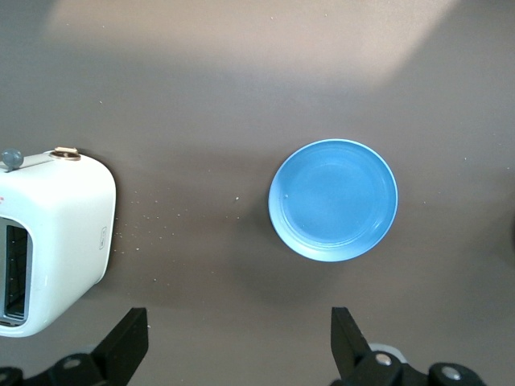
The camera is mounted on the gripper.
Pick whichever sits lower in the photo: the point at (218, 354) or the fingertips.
The point at (218, 354)
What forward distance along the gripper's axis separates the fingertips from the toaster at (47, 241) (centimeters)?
About 20.2 centimetres
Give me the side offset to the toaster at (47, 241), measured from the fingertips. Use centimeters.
24.2 centimetres to the left
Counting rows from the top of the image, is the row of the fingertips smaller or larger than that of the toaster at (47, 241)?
Larger
